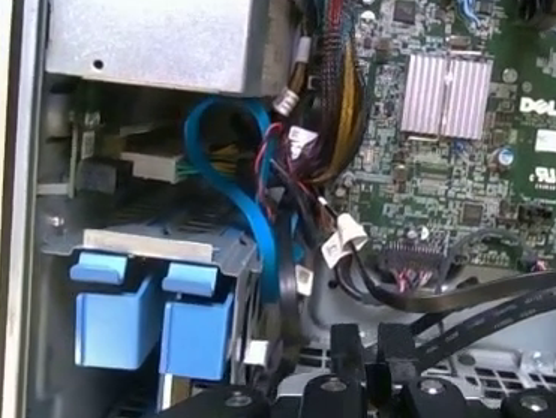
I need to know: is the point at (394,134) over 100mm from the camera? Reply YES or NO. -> YES
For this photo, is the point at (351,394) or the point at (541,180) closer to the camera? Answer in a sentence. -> The point at (351,394) is closer to the camera.
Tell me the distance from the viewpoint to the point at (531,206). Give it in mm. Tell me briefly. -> Maybe 317mm.
